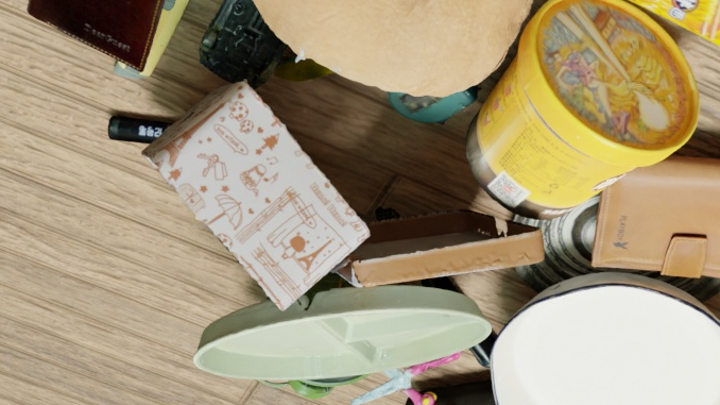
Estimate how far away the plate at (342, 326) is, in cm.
75.2
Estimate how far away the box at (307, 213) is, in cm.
68.2
